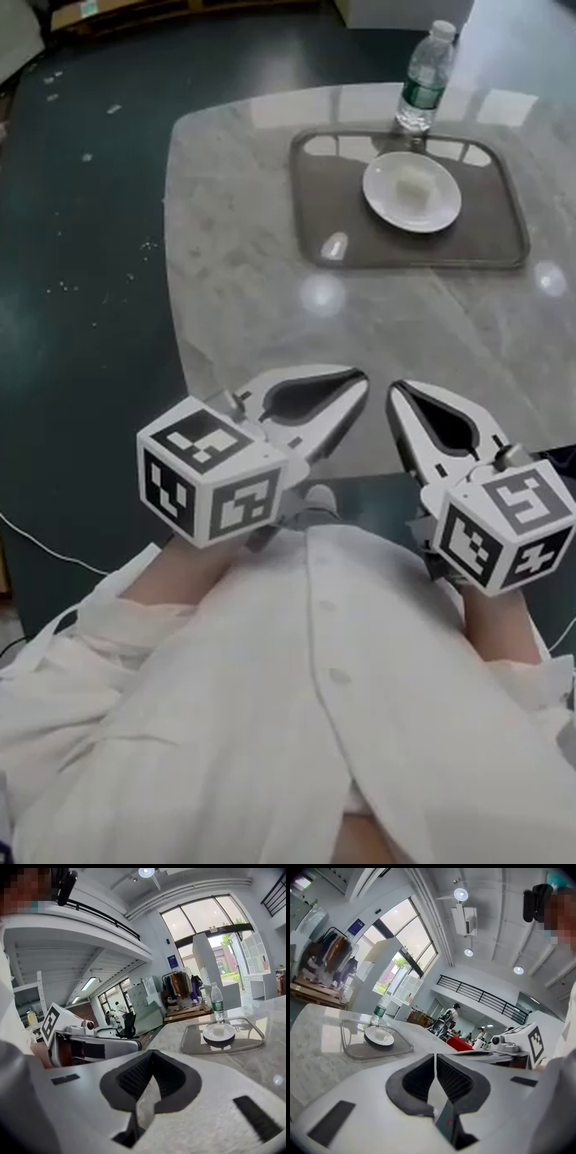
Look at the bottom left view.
Depth reading at pixel (120, 955)? Roughly is fine.
~8 feet.

Depth to the food at (217, 1030), please. Roughly is fine.
~1 foot.

Say the depth of pixel (161, 947). Roughly is fine.
~9 feet.

